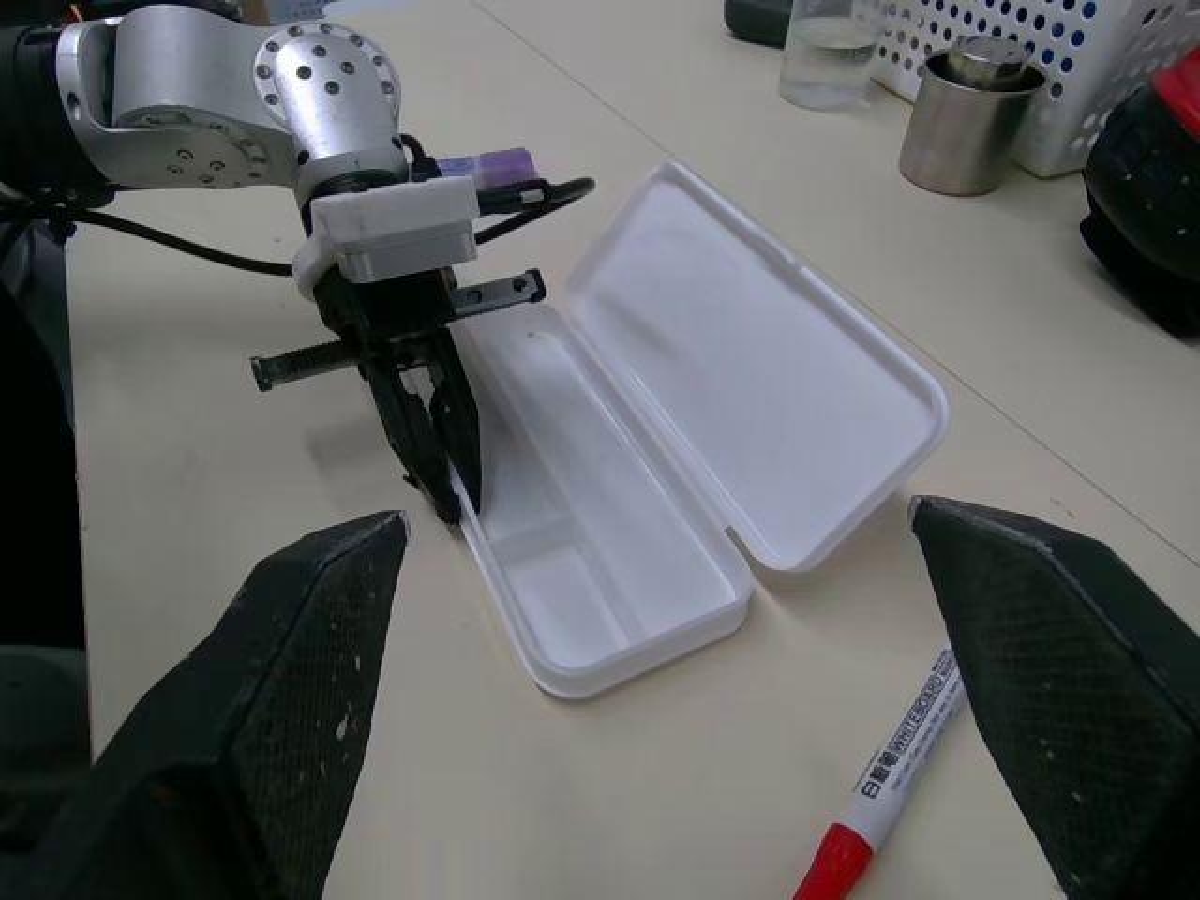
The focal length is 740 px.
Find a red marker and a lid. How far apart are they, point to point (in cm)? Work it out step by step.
Red marker: at (885, 786), depth ≈ 23.0 cm
Lid: at (794, 417), depth ≈ 27.8 cm
Offset in the image plane ≈ 11.9 cm
Depth offset = 27.8 - 23.0 = 4.8 cm
Distance = sqrt(offset in the image plane^2 + depth offset^2) = sqrt(11.9^2 + 4.8^2) = 12.8 cm
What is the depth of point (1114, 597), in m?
0.07
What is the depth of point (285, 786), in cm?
6.4
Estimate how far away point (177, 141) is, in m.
0.28
